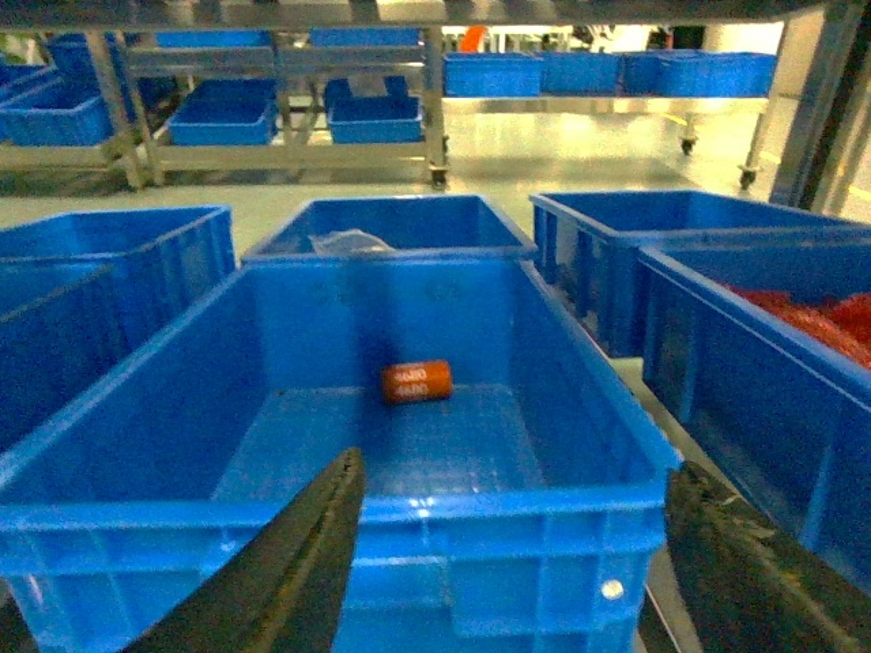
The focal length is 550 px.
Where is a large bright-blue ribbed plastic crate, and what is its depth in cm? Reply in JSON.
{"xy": [440, 225], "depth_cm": 106.9}
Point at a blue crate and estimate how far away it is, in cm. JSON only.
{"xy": [512, 476], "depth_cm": 51.9}
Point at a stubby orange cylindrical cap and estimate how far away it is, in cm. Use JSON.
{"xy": [410, 381], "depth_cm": 62.6}
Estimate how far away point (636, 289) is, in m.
0.691
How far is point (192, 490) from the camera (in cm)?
45.1
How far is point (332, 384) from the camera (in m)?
0.674
